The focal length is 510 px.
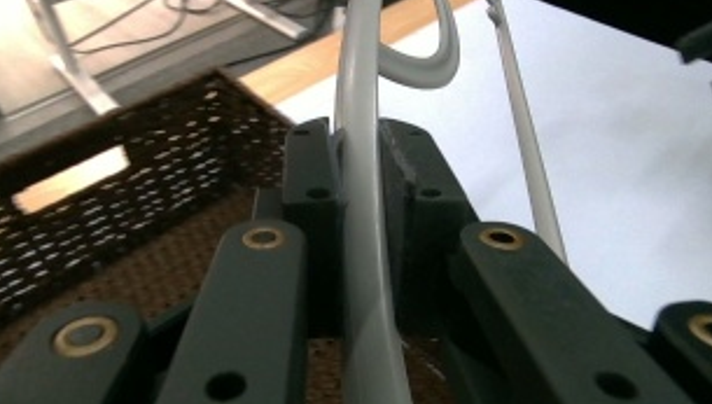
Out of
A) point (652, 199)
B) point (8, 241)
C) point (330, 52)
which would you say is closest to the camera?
point (8, 241)

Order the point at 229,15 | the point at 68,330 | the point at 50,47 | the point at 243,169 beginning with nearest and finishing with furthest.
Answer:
the point at 68,330
the point at 243,169
the point at 50,47
the point at 229,15

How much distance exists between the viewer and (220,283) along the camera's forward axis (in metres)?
0.07

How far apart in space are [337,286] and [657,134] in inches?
21.46

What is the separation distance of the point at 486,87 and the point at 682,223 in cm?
23.9

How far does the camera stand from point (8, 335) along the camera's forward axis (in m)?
0.34

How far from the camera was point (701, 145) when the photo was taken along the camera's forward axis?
519 millimetres

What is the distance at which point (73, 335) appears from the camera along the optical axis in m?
0.06

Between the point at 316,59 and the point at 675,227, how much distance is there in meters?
0.43

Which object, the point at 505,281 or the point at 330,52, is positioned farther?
the point at 330,52

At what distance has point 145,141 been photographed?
1.218 ft

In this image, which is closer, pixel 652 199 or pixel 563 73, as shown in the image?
pixel 652 199

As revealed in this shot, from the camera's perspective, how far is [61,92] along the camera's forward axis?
5.256 feet

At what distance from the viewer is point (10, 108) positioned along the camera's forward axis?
1529mm

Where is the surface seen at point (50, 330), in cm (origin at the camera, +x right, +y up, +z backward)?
(-3.8, -1.6, -6.1)

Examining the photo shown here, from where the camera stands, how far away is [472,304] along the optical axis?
76 mm

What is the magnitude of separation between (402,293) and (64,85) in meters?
1.87

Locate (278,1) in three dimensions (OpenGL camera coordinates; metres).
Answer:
(-0.329, 0.851, -2.132)

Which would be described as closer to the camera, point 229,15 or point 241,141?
point 241,141

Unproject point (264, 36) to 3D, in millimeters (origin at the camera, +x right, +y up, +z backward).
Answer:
(-357, 646, -1959)

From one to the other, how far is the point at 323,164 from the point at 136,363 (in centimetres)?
5.0

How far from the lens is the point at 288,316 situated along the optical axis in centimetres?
6.2

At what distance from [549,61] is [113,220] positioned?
0.52 m
